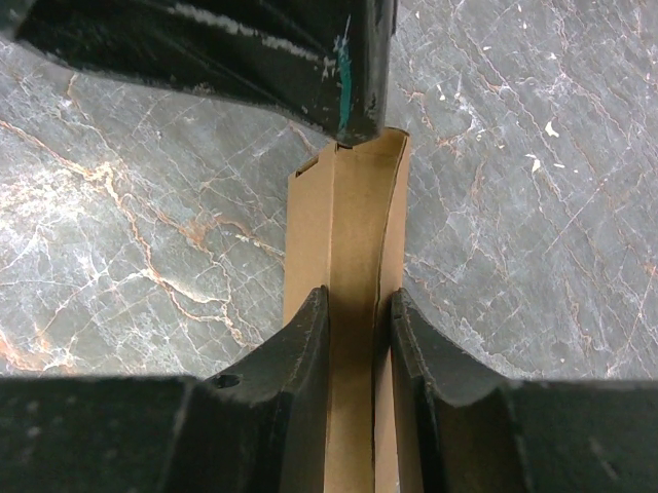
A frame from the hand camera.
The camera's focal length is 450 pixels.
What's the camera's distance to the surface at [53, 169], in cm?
20.3 centimeters
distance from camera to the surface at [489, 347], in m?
0.252 meters
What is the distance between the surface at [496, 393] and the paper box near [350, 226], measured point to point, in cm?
11.1 centimeters
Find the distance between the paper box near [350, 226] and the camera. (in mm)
143 millimeters
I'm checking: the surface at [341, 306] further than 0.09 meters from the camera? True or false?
True
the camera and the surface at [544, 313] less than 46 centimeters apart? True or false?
True
